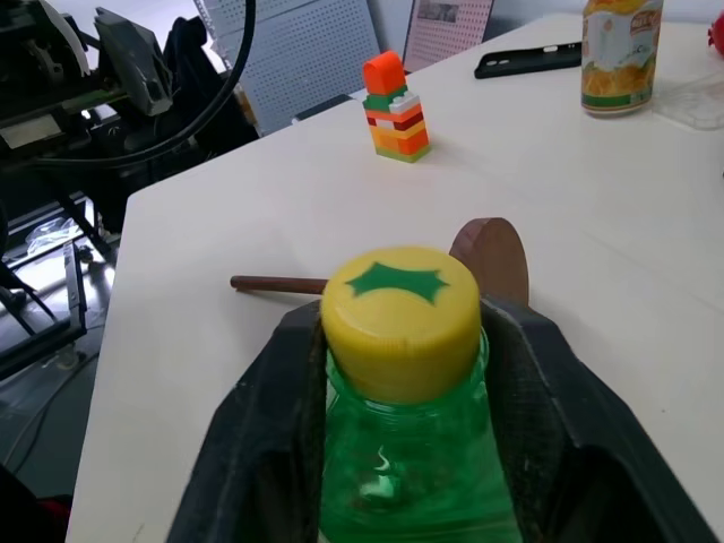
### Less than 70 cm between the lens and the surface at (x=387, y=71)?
Yes

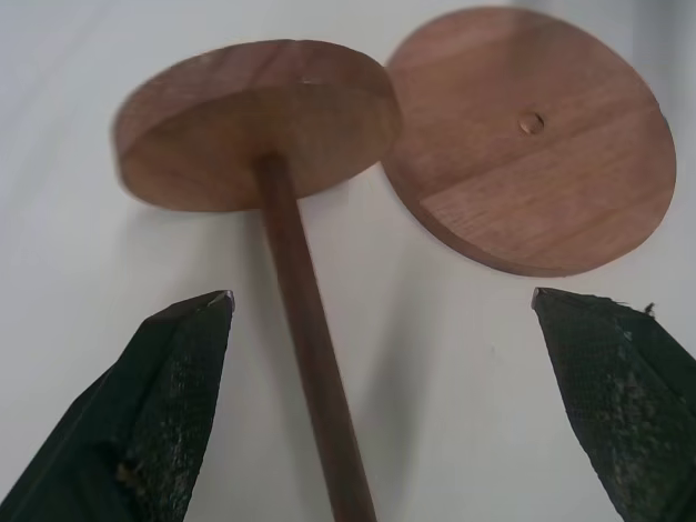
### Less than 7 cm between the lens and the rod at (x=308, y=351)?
No

